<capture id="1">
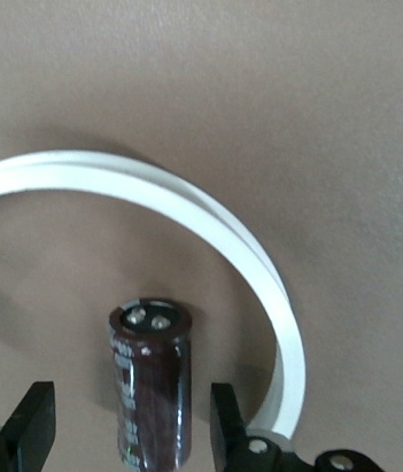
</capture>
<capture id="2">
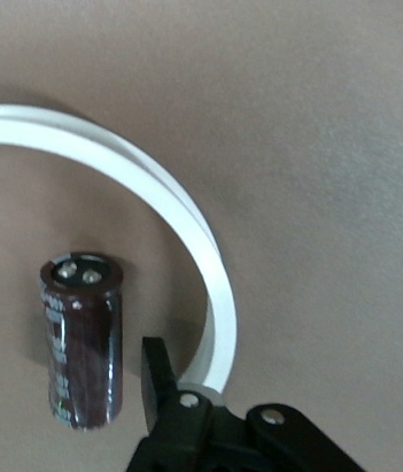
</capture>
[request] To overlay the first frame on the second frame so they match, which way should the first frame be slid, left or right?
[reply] left
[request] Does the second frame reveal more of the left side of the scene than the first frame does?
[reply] no
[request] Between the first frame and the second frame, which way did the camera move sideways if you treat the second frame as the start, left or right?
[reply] left
